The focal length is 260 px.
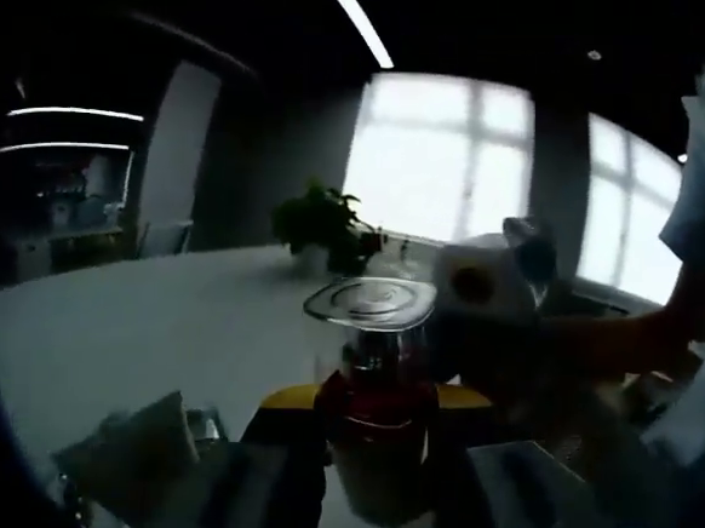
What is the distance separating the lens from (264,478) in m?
0.05

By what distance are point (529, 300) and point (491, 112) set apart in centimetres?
255.2

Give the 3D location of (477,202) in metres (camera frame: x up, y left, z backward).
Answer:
(0.545, -1.084, -2.006)

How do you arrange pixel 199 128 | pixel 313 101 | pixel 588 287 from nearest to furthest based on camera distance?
1. pixel 588 287
2. pixel 199 128
3. pixel 313 101

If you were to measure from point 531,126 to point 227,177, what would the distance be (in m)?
3.37

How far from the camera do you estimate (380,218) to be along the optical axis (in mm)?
2317

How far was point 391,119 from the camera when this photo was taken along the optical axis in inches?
86.02

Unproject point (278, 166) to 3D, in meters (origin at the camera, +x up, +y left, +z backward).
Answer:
(1.066, 0.820, -2.584)

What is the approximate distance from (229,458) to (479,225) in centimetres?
230.3

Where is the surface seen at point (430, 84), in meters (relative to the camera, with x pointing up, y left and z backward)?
(1.803, -0.741, -2.009)

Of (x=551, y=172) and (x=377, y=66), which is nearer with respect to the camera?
(x=551, y=172)

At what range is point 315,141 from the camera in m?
2.44

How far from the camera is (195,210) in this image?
2953mm

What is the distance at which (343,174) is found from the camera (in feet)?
7.83

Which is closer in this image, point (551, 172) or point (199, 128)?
point (551, 172)

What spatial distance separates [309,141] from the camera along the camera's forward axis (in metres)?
2.46

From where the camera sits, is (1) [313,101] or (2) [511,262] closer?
(2) [511,262]

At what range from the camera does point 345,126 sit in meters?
2.33

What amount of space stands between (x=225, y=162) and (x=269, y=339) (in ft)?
10.05

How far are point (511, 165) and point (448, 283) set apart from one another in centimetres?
234.8

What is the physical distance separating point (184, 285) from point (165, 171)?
2135 mm

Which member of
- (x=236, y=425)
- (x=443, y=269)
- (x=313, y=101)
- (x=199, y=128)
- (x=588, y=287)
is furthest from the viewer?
(x=313, y=101)

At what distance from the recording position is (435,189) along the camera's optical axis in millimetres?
2129
